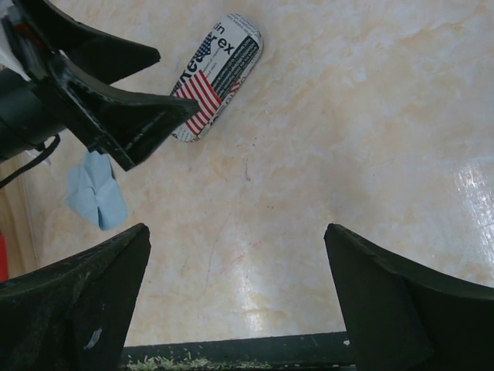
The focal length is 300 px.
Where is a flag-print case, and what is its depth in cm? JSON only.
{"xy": [219, 73], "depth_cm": 33.8}
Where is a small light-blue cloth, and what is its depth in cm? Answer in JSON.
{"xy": [96, 189], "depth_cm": 48.0}
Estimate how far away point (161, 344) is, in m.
0.420
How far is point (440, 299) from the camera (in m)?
0.065
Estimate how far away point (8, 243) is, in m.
0.524
